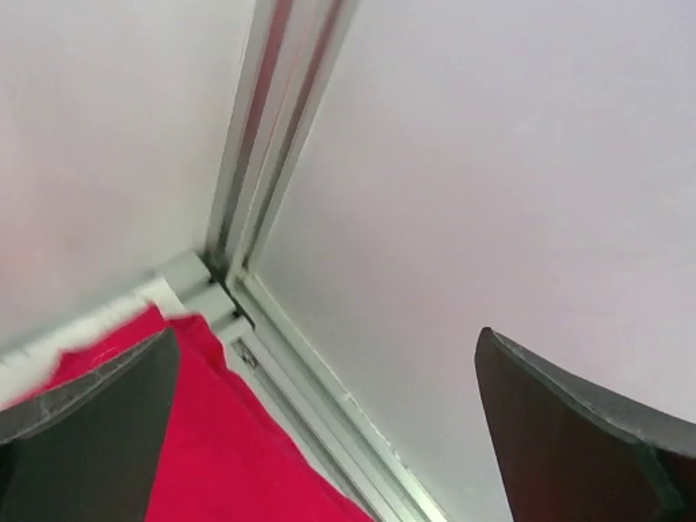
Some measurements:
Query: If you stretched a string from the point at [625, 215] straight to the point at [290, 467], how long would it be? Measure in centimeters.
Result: The actual distance between the point at [625, 215] and the point at [290, 467] is close to 22.6cm.
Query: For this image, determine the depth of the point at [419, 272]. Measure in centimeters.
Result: From where the picture was taken, the point at [419, 272] is about 25.3cm away.
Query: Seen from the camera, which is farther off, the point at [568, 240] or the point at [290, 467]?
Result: Comparing the point at [290, 467] and the point at [568, 240], the more distant object is the point at [290, 467].
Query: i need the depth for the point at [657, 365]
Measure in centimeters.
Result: The range from the camera to the point at [657, 365] is 18.7cm.
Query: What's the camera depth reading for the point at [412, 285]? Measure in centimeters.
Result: From the viewpoint of this photo, the point at [412, 285] is 26.2cm away.
